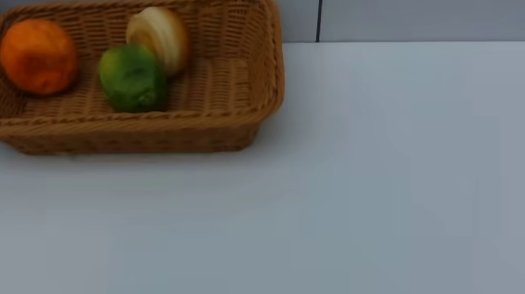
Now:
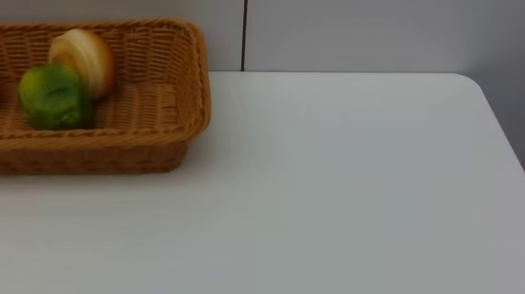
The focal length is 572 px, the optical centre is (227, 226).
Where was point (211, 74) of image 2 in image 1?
[285, 49]
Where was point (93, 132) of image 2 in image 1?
[169, 115]
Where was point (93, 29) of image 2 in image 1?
[169, 6]
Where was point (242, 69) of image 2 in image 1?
[317, 40]
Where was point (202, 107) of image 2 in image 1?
[275, 87]
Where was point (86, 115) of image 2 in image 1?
[161, 95]
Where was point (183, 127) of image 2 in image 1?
[256, 109]
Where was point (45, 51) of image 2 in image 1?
[123, 29]
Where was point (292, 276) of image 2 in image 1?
[362, 260]
